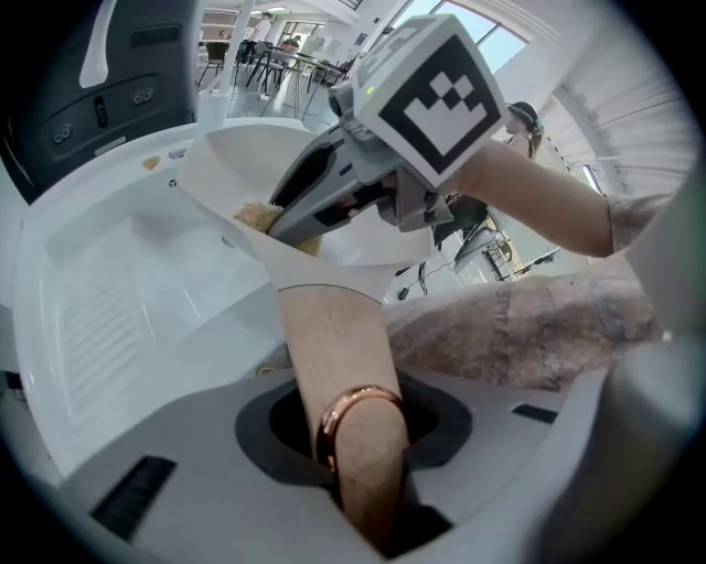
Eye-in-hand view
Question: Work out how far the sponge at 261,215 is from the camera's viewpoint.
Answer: 0.129m.

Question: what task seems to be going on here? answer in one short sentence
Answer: someone seems to be scrubbing a pan at a sink.

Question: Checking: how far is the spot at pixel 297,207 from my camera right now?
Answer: 0.113m.

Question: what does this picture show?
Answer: a gripper holds a white pan by its wooden handle over a white sink while a second gripper presses something tan and rough against the inside of the pan.

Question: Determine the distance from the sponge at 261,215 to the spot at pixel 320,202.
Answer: 0.065m.

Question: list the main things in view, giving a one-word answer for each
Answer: pan, sink, grippers, marker, arm, tables, chairs, windows

